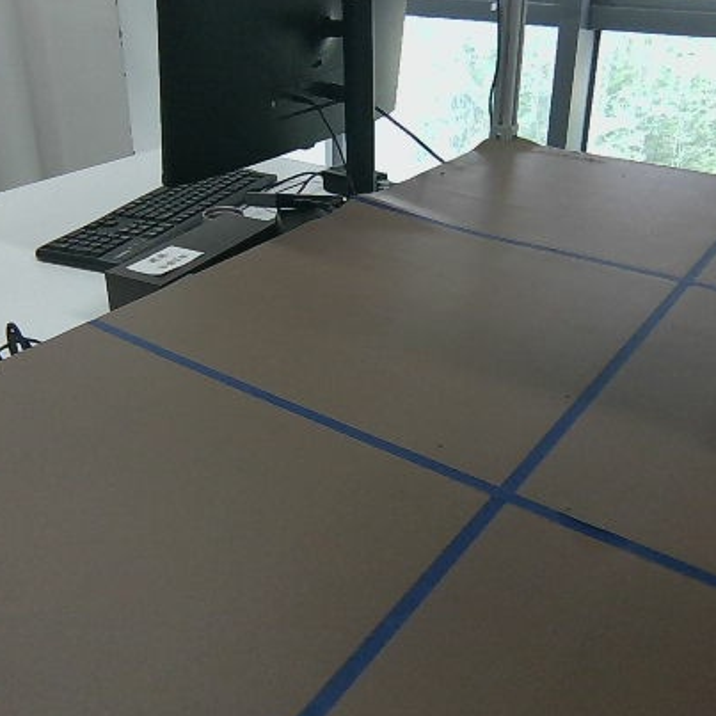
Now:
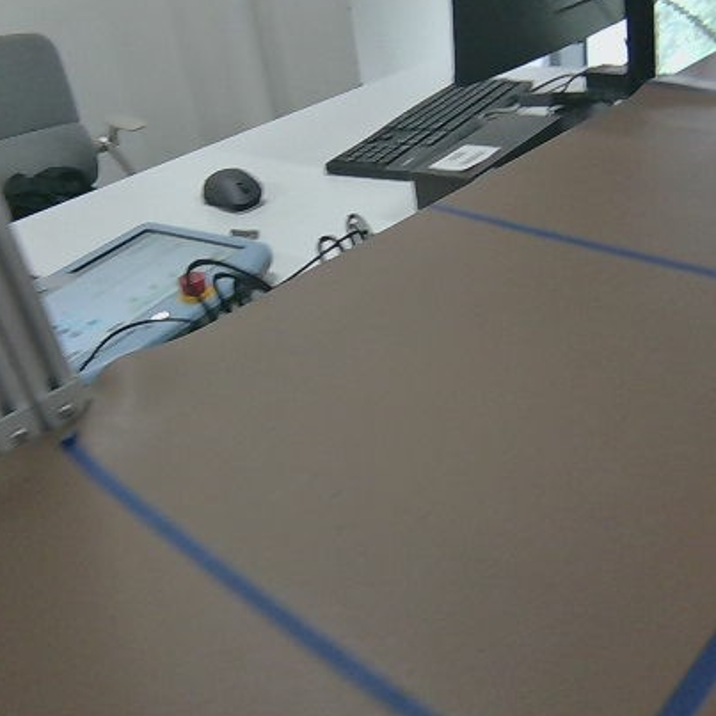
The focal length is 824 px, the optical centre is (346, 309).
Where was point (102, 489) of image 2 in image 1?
out of view
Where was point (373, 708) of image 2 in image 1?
out of view
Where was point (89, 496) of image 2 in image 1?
out of view
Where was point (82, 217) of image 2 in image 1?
out of view
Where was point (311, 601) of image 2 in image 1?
out of view
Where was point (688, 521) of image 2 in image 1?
out of view
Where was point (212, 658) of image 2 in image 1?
out of view
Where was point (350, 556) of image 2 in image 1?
out of view
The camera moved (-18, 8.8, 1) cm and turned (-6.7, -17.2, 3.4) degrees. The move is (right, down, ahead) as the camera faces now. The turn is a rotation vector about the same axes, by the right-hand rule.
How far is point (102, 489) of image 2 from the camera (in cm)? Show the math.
Match in image 1: out of view, so can't triangulate
Estimated depth: about 44.3 cm
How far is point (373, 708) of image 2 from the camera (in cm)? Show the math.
Match in image 1: out of view, so can't triangulate
Estimated depth: about 30.4 cm
